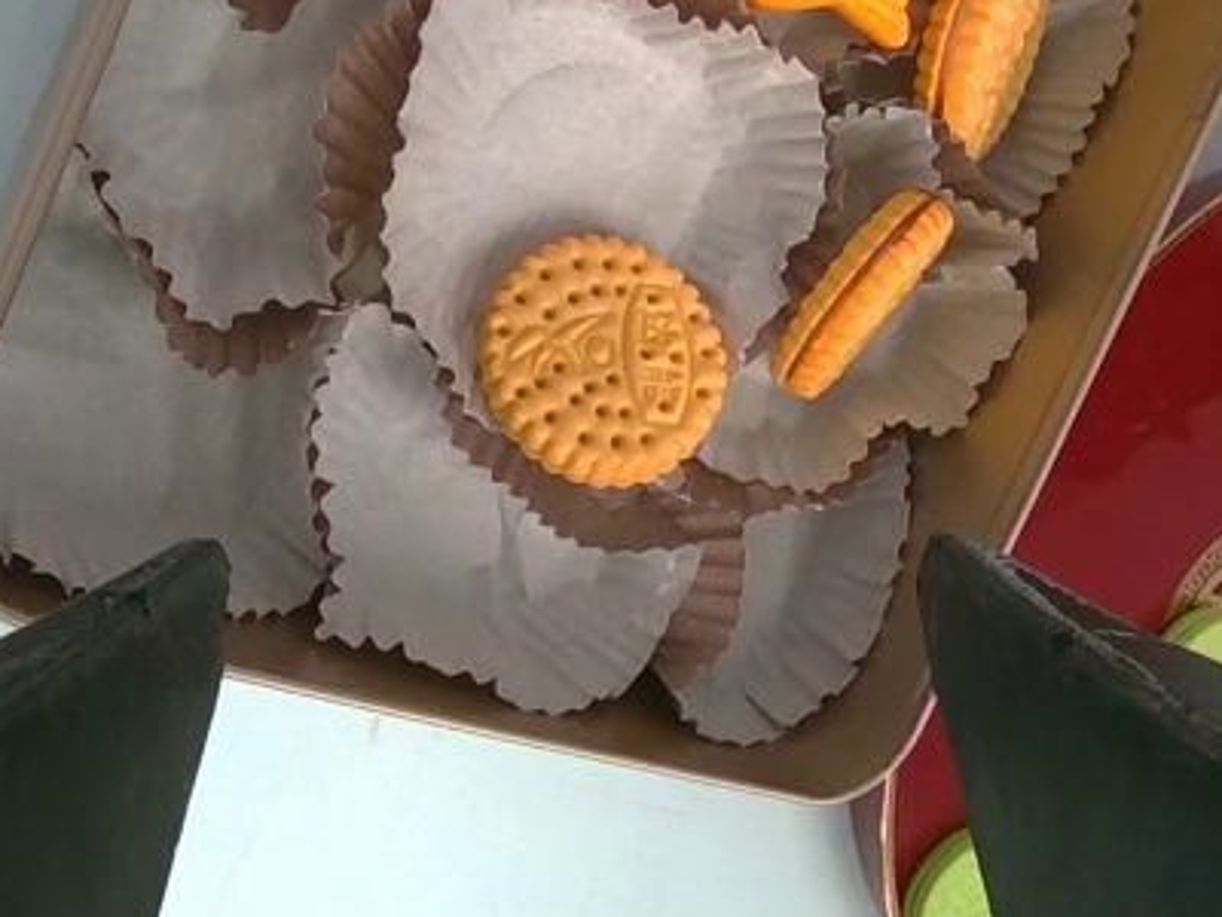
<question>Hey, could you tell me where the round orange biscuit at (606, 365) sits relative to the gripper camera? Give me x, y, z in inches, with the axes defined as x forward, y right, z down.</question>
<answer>(8.7, 0.2, -0.4)</answer>
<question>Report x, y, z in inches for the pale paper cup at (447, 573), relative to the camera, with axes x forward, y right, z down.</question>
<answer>(8.7, -1.0, 1.1)</answer>
